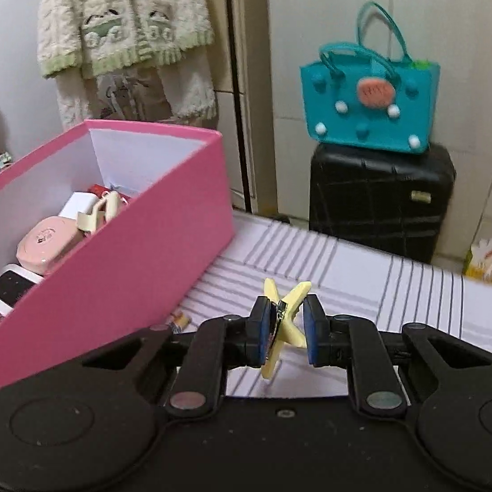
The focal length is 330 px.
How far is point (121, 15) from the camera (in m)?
0.726
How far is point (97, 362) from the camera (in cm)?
6.9
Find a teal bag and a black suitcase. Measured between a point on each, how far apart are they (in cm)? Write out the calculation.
Teal bag: at (362, 98), depth ≈ 67.3 cm
Black suitcase: at (385, 201), depth ≈ 76.8 cm
Offset in the image plane ≈ 22.9 cm
Depth offset = 76.8 - 67.3 = 9.5 cm
Distance = √(offset in the image plane² + depth offset²) = √(22.9² + 9.5²) = 24.8 cm
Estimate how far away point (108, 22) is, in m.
0.711
